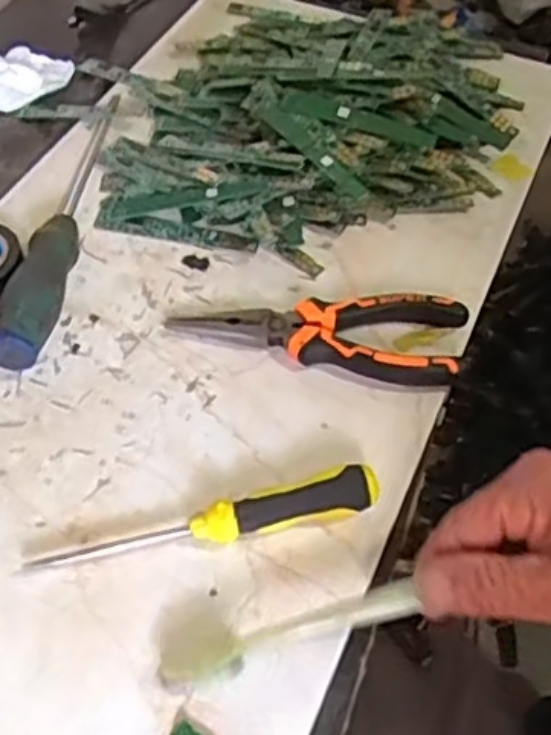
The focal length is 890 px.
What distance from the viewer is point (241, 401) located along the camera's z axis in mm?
462

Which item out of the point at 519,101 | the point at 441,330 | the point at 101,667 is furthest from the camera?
the point at 519,101

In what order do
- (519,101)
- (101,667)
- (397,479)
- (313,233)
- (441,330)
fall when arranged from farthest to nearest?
1. (519,101)
2. (313,233)
3. (441,330)
4. (397,479)
5. (101,667)

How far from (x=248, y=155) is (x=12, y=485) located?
0.25 metres

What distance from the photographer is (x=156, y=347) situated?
483 millimetres

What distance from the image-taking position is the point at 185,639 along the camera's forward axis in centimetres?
38.4

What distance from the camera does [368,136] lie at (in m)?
0.55

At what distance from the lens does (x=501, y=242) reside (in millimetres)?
538

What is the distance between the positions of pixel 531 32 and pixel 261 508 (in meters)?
1.02

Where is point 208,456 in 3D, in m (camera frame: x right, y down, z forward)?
(-0.033, 0.043, 0.441)

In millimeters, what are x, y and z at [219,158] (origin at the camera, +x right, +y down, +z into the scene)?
(-35, -131, 554)

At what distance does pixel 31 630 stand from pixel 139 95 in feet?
1.23

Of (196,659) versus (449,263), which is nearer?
(196,659)

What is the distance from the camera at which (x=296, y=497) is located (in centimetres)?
40.9

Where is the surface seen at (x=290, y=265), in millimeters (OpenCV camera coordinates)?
(9, -60, 523)

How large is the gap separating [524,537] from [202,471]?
0.16 meters

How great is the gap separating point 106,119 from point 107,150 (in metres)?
0.03

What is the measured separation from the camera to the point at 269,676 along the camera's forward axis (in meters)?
0.38

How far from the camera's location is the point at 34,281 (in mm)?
468

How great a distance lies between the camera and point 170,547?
406mm

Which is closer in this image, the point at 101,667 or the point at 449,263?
the point at 101,667

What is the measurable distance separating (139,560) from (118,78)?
0.38 meters

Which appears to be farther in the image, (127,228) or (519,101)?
(519,101)
